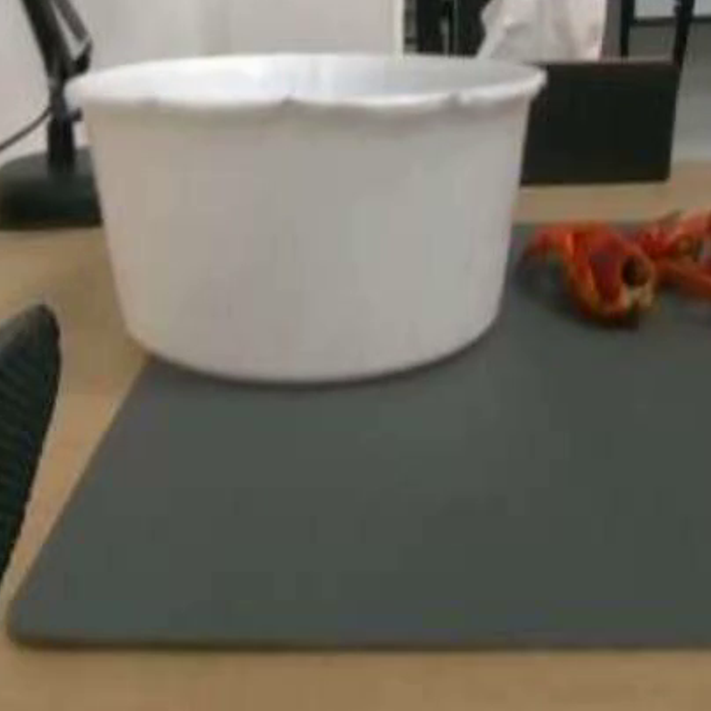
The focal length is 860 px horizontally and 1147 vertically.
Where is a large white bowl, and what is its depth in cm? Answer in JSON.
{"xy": [312, 208], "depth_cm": 31.3}
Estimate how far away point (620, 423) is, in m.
0.305
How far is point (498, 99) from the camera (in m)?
0.334
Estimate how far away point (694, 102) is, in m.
2.689
